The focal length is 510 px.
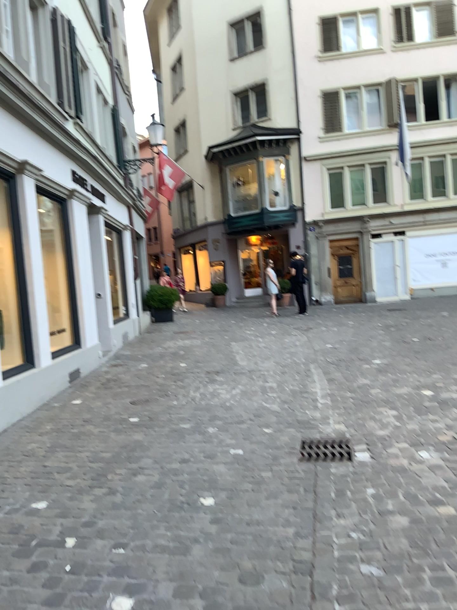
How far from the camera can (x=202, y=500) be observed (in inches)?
116

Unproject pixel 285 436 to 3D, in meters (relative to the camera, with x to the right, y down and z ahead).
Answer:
(0.47, 1.10, 4.07)

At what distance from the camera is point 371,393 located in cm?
498

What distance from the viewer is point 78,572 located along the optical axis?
7.48 ft

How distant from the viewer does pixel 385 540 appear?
2.38m

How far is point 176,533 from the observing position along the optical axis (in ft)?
8.44

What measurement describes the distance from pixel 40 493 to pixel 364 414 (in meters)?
2.68

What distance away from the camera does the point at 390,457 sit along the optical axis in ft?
11.2

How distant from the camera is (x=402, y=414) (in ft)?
14.1

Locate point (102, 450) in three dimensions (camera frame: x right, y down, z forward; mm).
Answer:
(-966, 1173, 3920)

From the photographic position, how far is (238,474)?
11.0 feet

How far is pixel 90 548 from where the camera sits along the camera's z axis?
2.47 meters

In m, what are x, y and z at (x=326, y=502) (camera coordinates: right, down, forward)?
(0.55, 1.14, 2.84)

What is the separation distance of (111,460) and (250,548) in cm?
160
